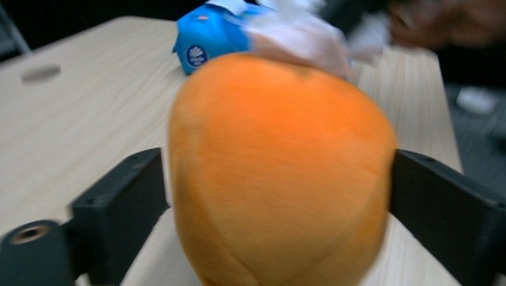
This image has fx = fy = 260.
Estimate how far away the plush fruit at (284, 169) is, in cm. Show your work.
Actual size ≈ 7.3 cm
Endpoints: (171, 169), (390, 169)
Apparent size = 390 − 171 = 219 px
Distance = focal length × actual size ÷ apparent size = 260 × 7.3 ÷ 219 = 8.7 cm
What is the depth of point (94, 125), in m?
0.273
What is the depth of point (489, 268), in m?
0.061
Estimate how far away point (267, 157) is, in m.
0.086
